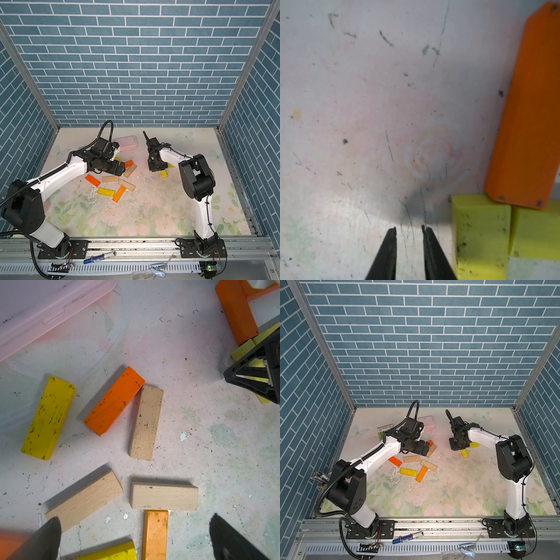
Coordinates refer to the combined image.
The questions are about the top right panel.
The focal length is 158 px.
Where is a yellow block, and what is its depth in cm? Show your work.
Location: (480, 232)
Endpoints: (455, 237), (509, 237)
Span in the image = 509 − 455 = 54 px
Real span ≈ 3.0 cm
Distance = focal length × real span / span in the image = 158 × 3.0 / 54 = 8.8 cm
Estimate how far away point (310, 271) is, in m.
0.120
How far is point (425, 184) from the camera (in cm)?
10.2
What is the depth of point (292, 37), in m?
0.091
